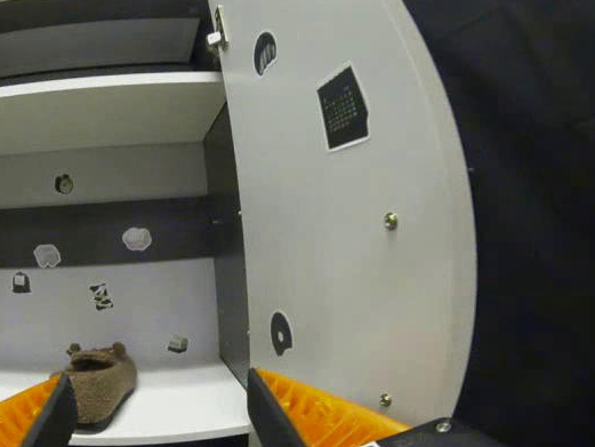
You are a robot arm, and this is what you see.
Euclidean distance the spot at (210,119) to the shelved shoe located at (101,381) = 45 cm
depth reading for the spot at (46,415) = 9 cm
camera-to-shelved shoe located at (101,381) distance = 34 cm
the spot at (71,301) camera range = 52 cm
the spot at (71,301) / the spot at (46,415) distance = 53 cm
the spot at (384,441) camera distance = 9 cm
